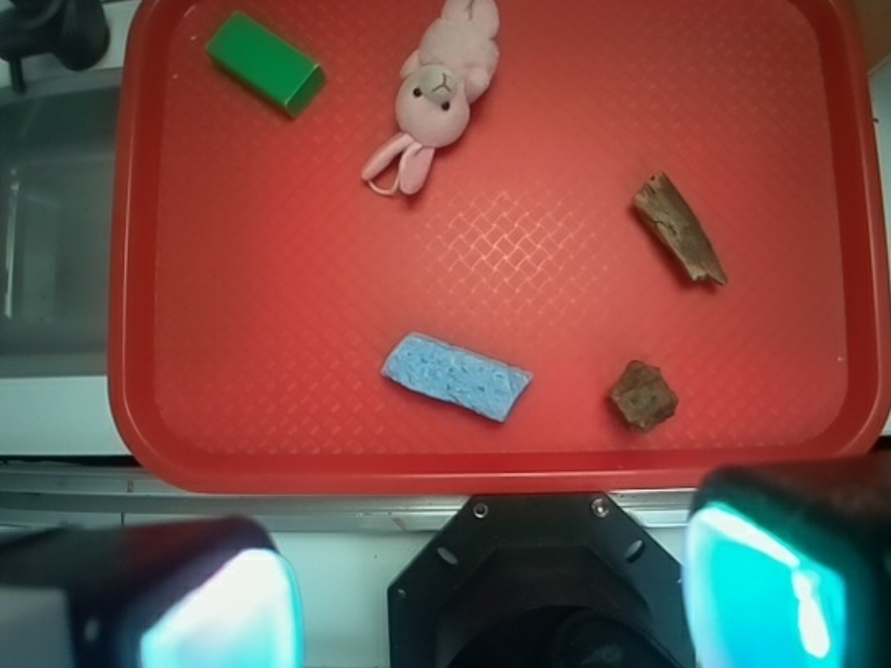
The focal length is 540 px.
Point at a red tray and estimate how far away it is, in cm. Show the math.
Position in the image: (162, 447)
Edges: (112, 225), (881, 225)
Size in the image = 881 - 112 = 769 px
Real size ≈ 40.5 cm
Distance = focal length * real size / size in the image = 540 * 40.5 / 769 = 28.4 cm
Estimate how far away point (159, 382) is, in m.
0.28
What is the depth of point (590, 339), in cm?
28.4
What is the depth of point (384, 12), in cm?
29.0
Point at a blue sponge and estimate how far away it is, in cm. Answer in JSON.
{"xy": [456, 377], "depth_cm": 27.0}
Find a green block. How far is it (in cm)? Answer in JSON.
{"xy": [264, 63], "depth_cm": 27.3}
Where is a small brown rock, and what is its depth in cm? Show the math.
Position in the image: (642, 393)
Edges: (624, 369), (659, 424)
Size in the image = sqrt((659 - 624)^2 + (424 - 369)^2) = 65 px
Real size ≈ 3.3 cm
Distance = focal length * real size / size in the image = 540 * 3.3 / 65 = 27.4 cm
